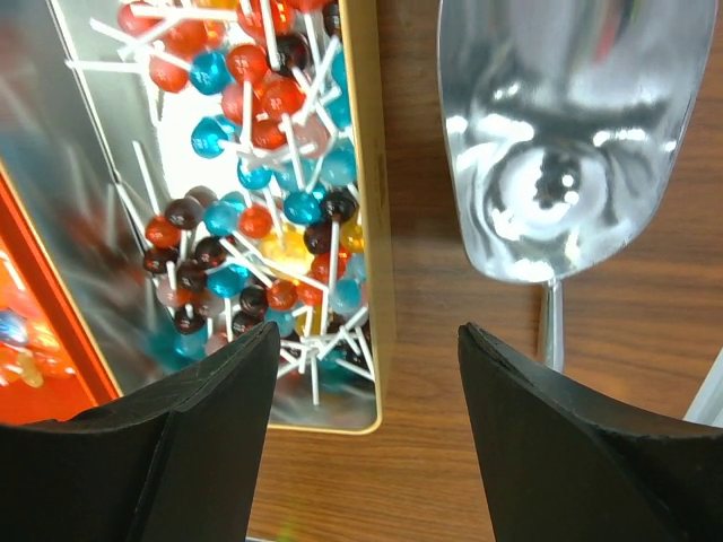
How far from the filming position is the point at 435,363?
219 millimetres

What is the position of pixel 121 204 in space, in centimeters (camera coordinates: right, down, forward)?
(-10.8, -3.2, 19.2)

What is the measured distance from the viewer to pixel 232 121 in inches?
6.20

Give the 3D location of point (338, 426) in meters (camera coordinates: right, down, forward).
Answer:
(-0.013, 0.060, 0.181)

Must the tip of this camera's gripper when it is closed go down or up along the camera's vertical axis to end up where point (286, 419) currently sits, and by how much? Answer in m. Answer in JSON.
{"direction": "down", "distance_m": 0.042}

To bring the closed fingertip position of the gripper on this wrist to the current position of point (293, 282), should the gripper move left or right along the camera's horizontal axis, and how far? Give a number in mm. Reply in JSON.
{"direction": "left", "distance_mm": 32}

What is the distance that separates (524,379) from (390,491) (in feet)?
0.728

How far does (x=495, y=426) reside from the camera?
10.8 centimetres

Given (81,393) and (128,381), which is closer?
(128,381)

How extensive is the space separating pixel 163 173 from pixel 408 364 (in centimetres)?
14.1

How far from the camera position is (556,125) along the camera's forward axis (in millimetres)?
125

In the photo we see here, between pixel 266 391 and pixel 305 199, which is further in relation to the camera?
pixel 305 199

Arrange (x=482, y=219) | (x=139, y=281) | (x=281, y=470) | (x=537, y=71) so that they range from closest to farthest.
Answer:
1. (x=537, y=71)
2. (x=482, y=219)
3. (x=139, y=281)
4. (x=281, y=470)

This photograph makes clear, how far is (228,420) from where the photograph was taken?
9.9 cm

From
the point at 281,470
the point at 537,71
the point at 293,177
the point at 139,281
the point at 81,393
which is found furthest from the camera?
the point at 281,470

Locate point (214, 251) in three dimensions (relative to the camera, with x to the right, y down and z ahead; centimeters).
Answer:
(-6.6, -1.1, 18.7)

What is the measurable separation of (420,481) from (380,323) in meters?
0.159

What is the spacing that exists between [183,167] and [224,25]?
0.058 m

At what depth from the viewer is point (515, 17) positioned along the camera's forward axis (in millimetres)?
108

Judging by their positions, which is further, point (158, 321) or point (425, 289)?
point (158, 321)

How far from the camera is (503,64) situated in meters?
0.114

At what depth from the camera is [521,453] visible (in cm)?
8.9

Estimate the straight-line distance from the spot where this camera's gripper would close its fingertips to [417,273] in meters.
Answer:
0.053

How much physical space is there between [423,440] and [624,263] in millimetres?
143

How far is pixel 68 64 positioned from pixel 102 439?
0.167 metres

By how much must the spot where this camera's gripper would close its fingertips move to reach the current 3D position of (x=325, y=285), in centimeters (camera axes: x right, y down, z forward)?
(-1.7, -1.5, 3.4)

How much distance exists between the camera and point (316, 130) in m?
0.148
